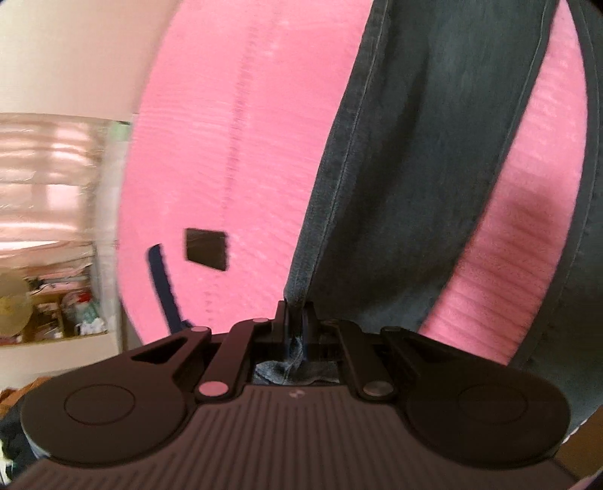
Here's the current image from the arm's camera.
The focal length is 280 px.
**What is the distance between the camera and point 265,299 (cm)? Number only.**
41.2

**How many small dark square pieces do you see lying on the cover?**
Just one

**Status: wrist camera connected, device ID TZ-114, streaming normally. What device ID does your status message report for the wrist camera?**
The wrist camera's device ID is TZ-114.

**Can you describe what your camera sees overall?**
My gripper is at a piece of dark grey-blue cloth lying over a pink ribbed cover. A small dark square and a dark strip also lie on the cover. In the blurry background there is a pale curtain with light coming through and a shelf of assorted items.

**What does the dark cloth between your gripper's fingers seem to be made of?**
It looks like it is made of denim.

